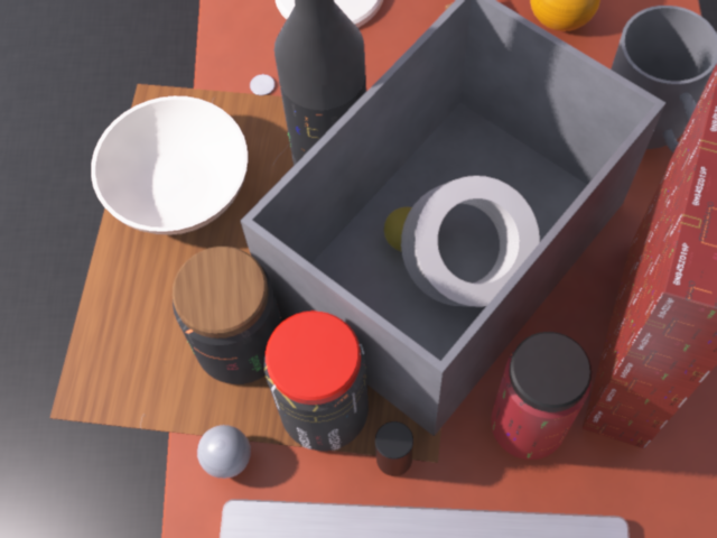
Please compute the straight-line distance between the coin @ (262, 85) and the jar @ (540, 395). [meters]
0.478 m
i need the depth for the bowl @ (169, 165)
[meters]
1.007 m
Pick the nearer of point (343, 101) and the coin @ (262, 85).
point (343, 101)
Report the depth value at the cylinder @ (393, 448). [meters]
0.818 m
